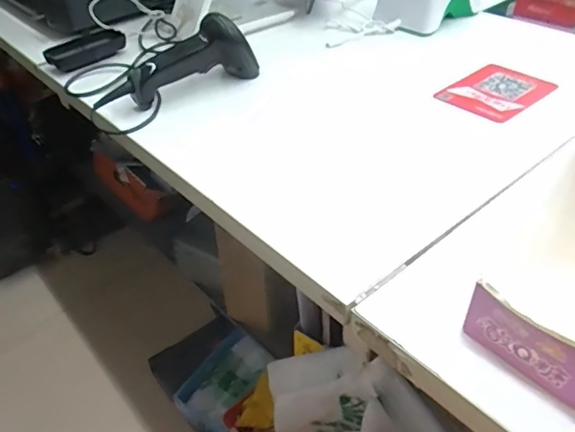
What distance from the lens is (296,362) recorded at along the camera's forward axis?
656mm

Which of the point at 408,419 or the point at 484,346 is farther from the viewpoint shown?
the point at 408,419

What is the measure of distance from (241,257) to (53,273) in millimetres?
929

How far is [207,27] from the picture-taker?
0.629 metres

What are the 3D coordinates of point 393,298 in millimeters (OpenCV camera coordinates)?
(79, 62, 404)

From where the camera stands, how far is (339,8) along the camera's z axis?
84.2 cm

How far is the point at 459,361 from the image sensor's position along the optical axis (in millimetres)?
399

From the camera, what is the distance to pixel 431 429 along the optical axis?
551 millimetres

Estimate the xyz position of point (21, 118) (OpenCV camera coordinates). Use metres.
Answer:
(-0.618, -0.225, 1.188)

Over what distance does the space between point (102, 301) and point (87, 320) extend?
91 mm

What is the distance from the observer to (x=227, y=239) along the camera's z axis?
0.772 m

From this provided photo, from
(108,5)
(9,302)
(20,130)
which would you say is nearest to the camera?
(108,5)

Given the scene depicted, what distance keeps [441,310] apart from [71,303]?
1.416 m

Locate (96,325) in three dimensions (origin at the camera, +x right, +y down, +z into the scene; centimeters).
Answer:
(-61.0, 35.0, 165.0)

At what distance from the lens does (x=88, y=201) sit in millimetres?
1477

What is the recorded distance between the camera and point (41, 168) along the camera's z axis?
1.263 meters

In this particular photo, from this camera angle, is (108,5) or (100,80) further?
(108,5)

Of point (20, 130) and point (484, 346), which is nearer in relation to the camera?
point (484, 346)

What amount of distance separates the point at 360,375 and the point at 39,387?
3.704 ft

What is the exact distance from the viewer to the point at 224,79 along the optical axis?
0.683 meters

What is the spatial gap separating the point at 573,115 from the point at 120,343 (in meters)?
1.508

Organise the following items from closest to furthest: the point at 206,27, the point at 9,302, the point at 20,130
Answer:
the point at 206,27 → the point at 20,130 → the point at 9,302

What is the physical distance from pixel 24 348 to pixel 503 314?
4.291 feet
